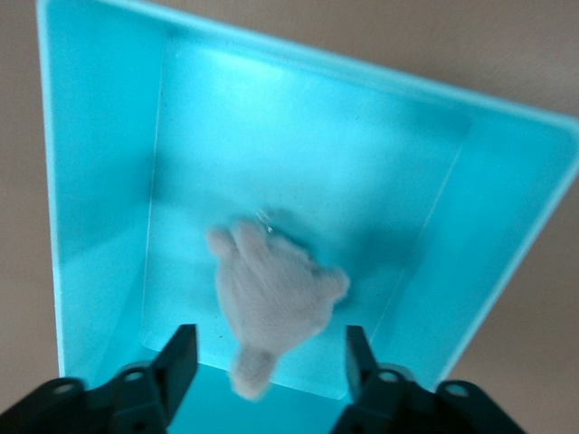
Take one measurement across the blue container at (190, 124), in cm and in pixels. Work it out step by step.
True size ≈ 23.9 cm
Edge pixels: (49, 187), (489, 307)
Apparent size = √((489 − 49)² + (307 − 187)²) = 456 px
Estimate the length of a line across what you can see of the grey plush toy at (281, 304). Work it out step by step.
True size ≈ 8.9 cm
Edge pixels: (225, 314), (344, 293)
Apparent size = √((344 − 225)² + (314 − 293)²) = 121 px
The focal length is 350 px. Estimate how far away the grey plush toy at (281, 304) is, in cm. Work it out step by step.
Distance from the camera = focal length × true size / apparent size = 350 × 8.9 / 121 = 25.7 cm
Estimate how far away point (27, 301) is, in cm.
34.9
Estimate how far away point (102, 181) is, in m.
0.22
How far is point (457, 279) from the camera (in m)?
0.22
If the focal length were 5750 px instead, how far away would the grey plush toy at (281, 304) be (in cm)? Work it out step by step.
Distance from the camera = focal length × true size / apparent size = 5750 × 8.9 / 121 = 422.9 cm
